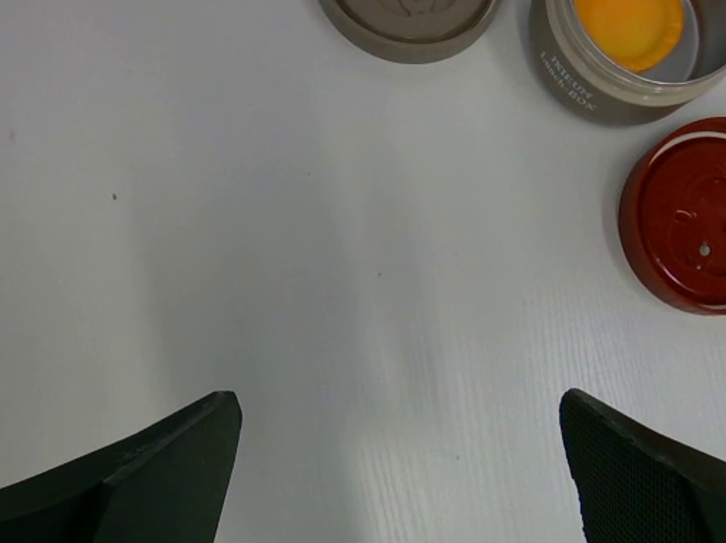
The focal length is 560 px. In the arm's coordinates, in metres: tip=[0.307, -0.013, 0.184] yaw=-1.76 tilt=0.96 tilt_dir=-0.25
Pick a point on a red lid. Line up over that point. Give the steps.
Red lid: at (718, 214)
Going straight down, the gripper lands at: (369, 391)
Offset right in the picture ≈ 0.210 m
Offset up in the picture ≈ 0.106 m
Picture right, in the arm's axes = (cos(yaw), sin(yaw)) = (cos(-1.76), sin(-1.76)) = (-0.188, -0.982)
Picture up, in the arm's axes = (-sin(yaw), cos(yaw)) = (0.982, -0.188)
Move = offset right · picture right + offset up · picture up = 0.210 · (-0.188, -0.982) + 0.106 · (0.982, -0.188) = (0.065, -0.226) m
Goal = tip + move = (0.307, -0.013) + (0.065, -0.226) = (0.372, -0.239) m
Distance to move = √(0.065² + (-0.226)²) = 0.235 m
Lined up before the move (within 0.02 m)? 0.235 ≥ 0.02, so no
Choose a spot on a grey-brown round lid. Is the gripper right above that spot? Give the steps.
Grey-brown round lid: at (410, 26)
Going straight down, the gripper lands at: (369, 391)
Offset right in the picture ≈ 0.021 m
Offset up in the picture ≈ 0.209 m
Picture right, in the arm's axes = (cos(yaw), sin(yaw)) = (cos(-1.76), sin(-1.76)) = (-0.188, -0.982)
Picture up, in the arm's axes = (-sin(yaw), cos(yaw)) = (0.982, -0.188)
Move = offset right · picture right + offset up · picture up = 0.021 · (-0.188, -0.982) + 0.209 · (0.982, -0.188) = (0.201, -0.060) m
Goal = tip + move = (0.307, -0.013) + (0.201, -0.060) = (0.508, -0.073) m
Distance to move = √(0.201² + (-0.060)²) = 0.210 m
Lined up (within 0.02 m)? 0.210 ≥ 0.02, so no
